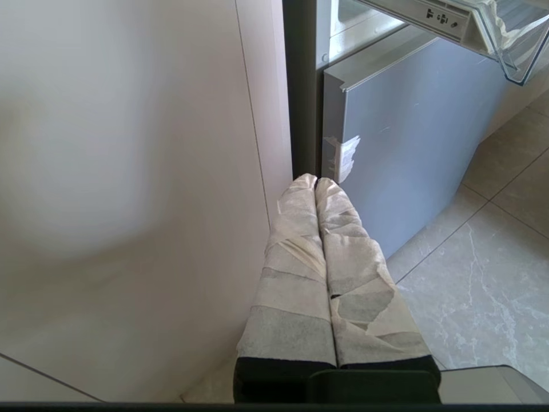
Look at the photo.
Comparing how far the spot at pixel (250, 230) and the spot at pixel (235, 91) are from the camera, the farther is the spot at pixel (250, 230).
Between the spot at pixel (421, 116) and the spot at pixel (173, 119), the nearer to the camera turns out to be the spot at pixel (173, 119).
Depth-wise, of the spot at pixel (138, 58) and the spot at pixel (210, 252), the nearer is the spot at pixel (138, 58).
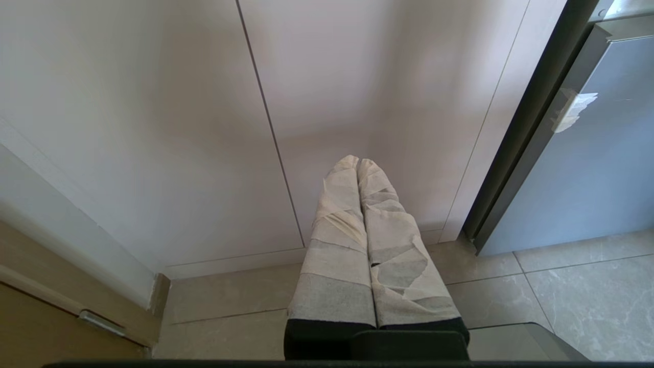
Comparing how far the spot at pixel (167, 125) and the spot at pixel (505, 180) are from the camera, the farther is the spot at pixel (505, 180).
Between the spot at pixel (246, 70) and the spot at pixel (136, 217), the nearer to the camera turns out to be the spot at pixel (246, 70).
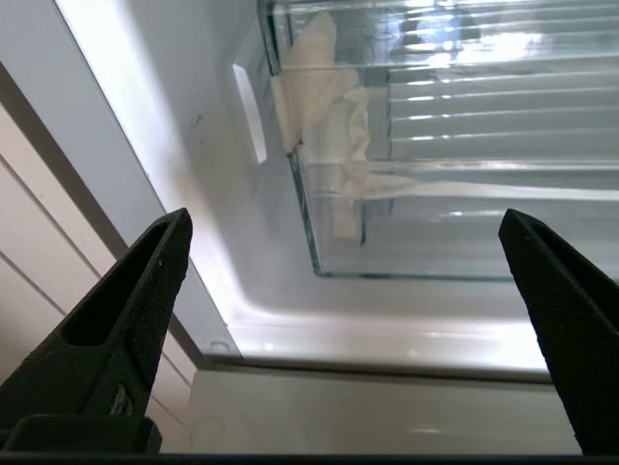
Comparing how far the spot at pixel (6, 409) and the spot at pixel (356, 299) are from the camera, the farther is the spot at pixel (356, 299).
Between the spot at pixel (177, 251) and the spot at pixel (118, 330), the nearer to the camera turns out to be the spot at pixel (118, 330).
